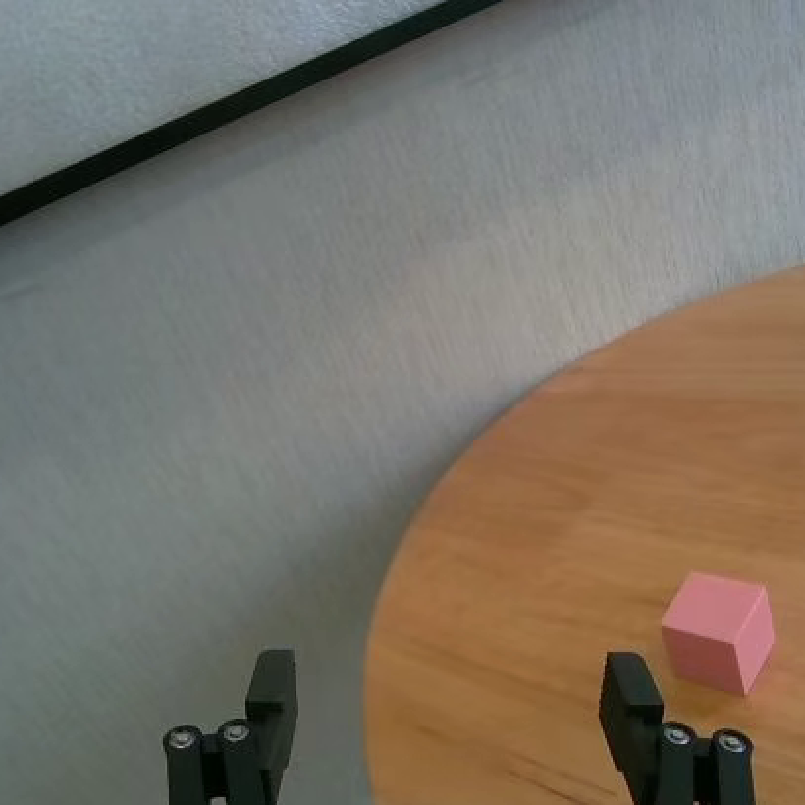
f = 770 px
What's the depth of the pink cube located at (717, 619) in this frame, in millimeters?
The pink cube located at (717, 619) has a depth from the camera of 286 mm.
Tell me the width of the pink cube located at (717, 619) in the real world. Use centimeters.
For the pink cube located at (717, 619), the width is 4.3 cm.
